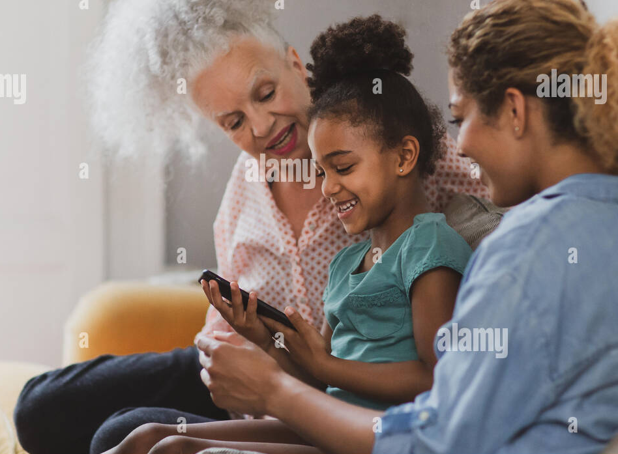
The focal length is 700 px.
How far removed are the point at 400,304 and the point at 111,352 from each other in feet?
2.78

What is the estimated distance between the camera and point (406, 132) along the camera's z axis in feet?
3.46

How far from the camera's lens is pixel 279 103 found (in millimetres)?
1223

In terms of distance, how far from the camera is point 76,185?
203 centimetres

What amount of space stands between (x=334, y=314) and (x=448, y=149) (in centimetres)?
33

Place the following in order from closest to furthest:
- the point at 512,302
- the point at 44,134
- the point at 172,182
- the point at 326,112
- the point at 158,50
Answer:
the point at 512,302
the point at 326,112
the point at 158,50
the point at 172,182
the point at 44,134

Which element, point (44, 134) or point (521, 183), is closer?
point (521, 183)

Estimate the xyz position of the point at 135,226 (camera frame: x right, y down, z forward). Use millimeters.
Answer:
(-504, -2, 2006)

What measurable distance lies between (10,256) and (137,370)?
0.78m

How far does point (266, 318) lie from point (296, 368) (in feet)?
0.31

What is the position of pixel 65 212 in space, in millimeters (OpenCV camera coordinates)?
(-716, -42, 2025)

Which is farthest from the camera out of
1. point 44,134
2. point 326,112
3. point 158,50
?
point 44,134

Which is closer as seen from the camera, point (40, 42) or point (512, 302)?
point (512, 302)

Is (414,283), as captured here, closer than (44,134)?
Yes

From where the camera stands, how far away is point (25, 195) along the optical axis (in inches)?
77.5

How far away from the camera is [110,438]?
1.15m

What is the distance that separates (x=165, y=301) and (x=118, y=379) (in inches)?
11.8

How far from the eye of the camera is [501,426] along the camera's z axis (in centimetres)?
73

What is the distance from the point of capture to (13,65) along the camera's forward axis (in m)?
1.90

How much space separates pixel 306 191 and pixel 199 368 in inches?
15.6

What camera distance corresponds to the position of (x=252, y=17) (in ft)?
4.14

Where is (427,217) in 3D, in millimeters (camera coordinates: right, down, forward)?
(170, -14, 1013)

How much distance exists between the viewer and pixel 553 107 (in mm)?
834
